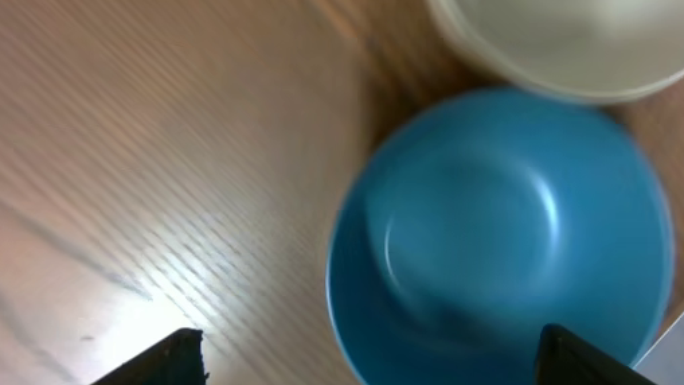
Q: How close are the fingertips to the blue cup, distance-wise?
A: 0.19 metres.
